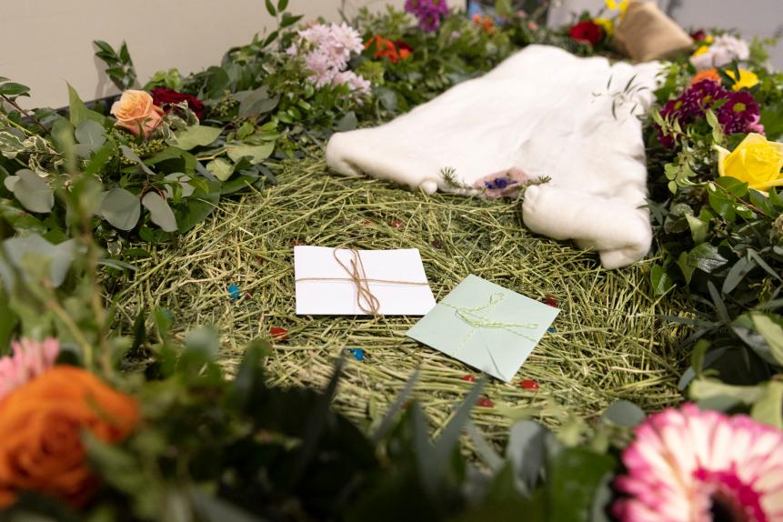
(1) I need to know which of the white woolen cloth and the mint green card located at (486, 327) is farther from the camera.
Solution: the white woolen cloth
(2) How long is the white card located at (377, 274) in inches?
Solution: 6 inches
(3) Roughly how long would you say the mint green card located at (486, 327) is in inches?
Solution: 6 inches
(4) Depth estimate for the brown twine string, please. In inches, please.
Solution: 32 inches
